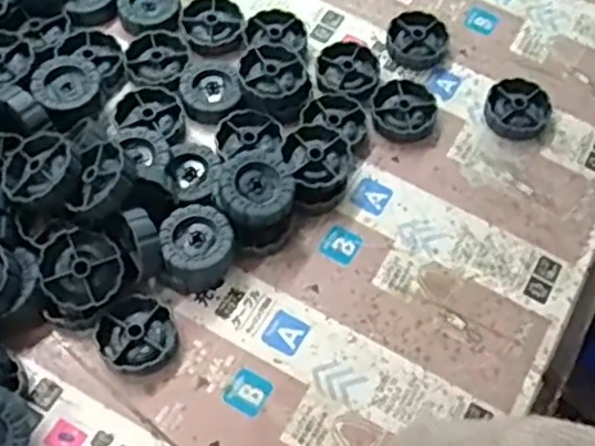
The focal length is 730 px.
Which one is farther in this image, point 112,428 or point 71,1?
point 71,1

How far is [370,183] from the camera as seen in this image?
0.422 metres

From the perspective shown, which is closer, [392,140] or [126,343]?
[126,343]

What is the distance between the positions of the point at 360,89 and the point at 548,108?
11.5cm

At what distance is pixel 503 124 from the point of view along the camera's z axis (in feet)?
1.411

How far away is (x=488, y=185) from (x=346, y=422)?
0.163m

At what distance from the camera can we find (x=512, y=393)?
365 millimetres

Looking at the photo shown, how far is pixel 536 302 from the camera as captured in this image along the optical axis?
1.274 feet

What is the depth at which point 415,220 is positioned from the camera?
0.412m

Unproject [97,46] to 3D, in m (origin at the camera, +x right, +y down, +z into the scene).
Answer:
(-0.120, -0.105, 0.454)

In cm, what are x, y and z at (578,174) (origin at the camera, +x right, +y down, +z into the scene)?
(16.7, -2.9, 42.5)

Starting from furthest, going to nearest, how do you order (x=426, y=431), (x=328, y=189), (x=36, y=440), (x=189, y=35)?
(x=189, y=35), (x=328, y=189), (x=36, y=440), (x=426, y=431)

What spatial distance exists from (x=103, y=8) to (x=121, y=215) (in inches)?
6.62

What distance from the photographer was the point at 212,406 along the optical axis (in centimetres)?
36.1

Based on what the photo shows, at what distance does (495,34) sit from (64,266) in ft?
0.992

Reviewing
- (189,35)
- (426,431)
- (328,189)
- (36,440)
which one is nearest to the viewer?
(426,431)

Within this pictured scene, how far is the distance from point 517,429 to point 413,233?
0.547 feet

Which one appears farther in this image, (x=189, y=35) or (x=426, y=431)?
(x=189, y=35)

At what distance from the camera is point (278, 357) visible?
1.225 ft

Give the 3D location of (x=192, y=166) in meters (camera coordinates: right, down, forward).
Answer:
(-0.058, -0.031, 0.415)

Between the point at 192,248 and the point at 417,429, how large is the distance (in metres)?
0.160

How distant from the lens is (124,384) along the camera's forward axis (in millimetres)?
365

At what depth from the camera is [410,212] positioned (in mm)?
414
